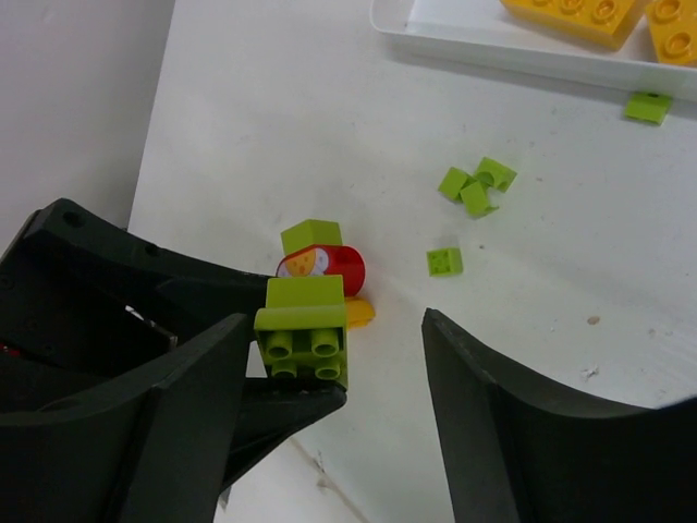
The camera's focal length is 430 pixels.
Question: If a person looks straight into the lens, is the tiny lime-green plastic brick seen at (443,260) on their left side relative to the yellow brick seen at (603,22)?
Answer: no

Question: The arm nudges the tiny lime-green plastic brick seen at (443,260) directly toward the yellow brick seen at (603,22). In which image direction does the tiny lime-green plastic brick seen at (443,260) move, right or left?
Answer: right

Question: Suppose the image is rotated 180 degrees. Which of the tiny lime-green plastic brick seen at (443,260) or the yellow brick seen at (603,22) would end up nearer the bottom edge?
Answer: the yellow brick

